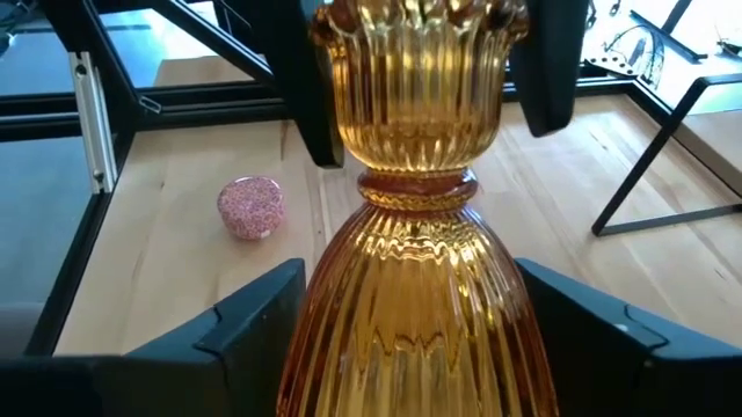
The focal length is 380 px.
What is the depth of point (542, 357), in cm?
7.6
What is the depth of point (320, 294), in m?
0.078
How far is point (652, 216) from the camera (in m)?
0.422
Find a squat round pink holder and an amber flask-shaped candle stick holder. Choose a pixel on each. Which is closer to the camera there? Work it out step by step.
Squat round pink holder: pixel (251, 197), depth ≈ 36.6 cm
Amber flask-shaped candle stick holder: pixel (415, 343), depth ≈ 6.8 cm
Depths: 6.8 < 36.6
Closer to the camera: amber flask-shaped candle stick holder
